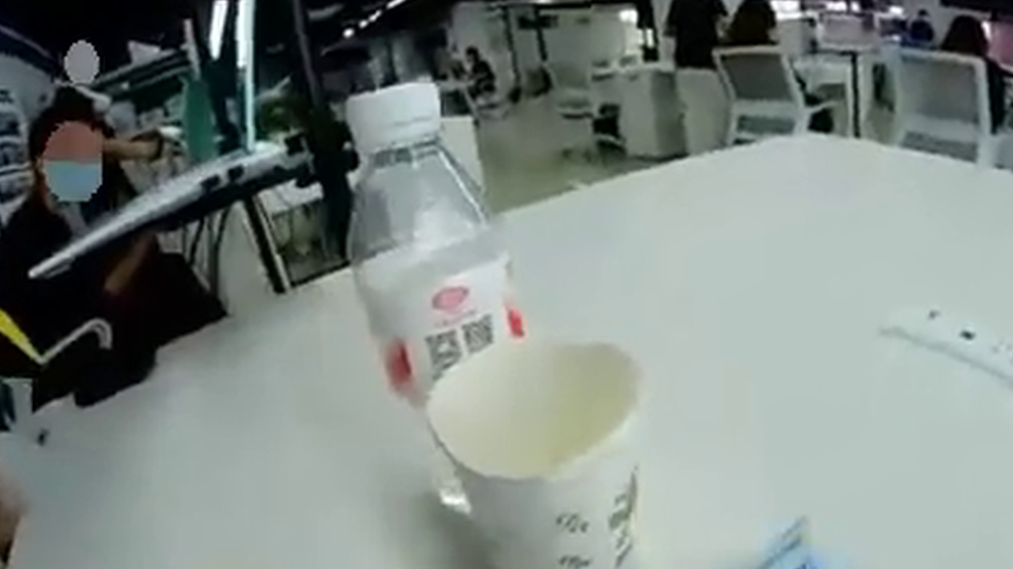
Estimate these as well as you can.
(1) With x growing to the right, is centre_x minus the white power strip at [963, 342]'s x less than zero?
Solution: yes
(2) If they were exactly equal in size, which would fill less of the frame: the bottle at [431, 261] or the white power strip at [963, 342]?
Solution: the white power strip
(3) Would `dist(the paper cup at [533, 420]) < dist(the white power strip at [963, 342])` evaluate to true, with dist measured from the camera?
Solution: yes
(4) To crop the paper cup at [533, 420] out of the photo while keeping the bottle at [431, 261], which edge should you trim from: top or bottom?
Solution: bottom
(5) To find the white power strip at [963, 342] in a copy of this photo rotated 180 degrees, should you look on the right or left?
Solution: left
